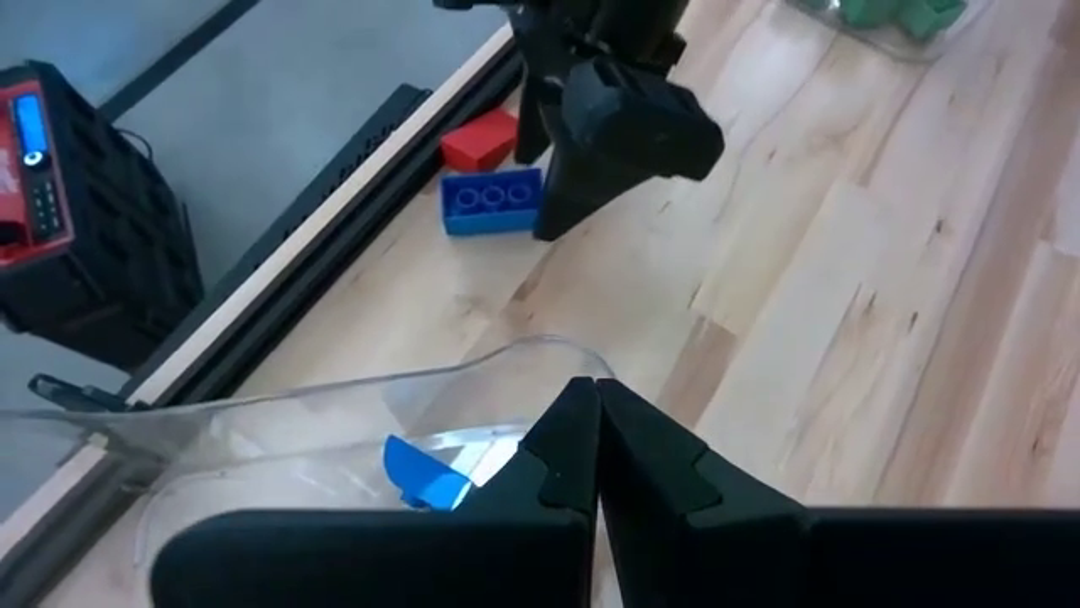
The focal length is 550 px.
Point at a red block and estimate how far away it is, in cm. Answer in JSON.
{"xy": [478, 146], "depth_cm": 35.2}
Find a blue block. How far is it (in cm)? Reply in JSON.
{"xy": [490, 200], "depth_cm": 34.4}
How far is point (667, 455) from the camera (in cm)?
7.2
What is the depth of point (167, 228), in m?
1.20
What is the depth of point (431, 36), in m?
1.58
